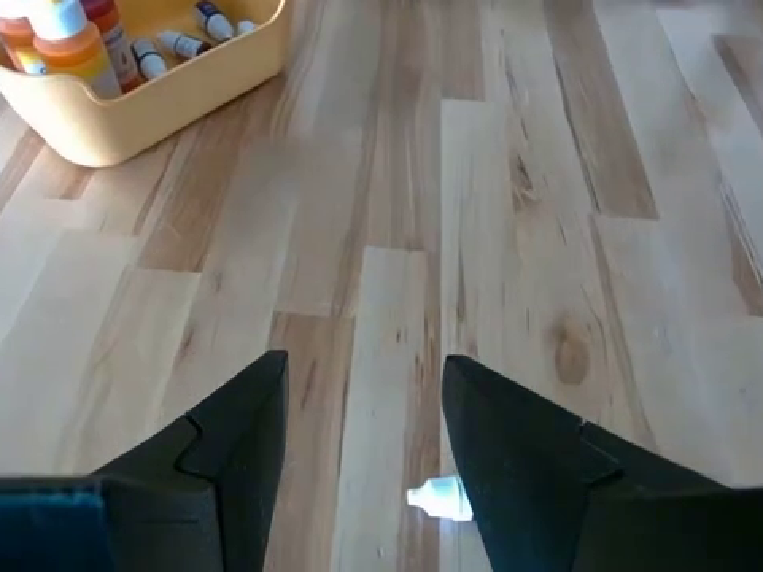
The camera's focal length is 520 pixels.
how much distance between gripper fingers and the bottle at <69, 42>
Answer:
26.5 cm, roughly.
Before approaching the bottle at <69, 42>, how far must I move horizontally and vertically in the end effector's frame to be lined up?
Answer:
It's 14.9 cm left and 8.7 cm up in the gripper's frame.
